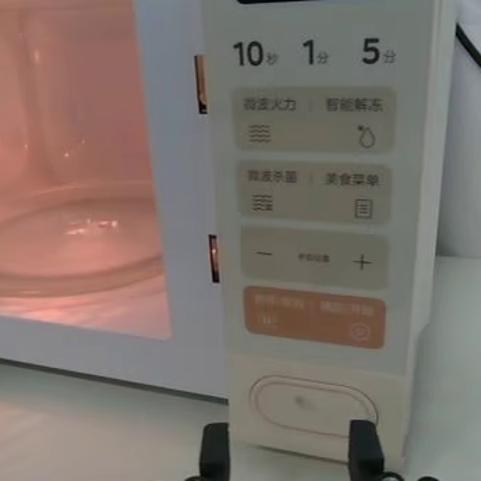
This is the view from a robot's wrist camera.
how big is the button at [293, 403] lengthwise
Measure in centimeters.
5.8 centimetres.
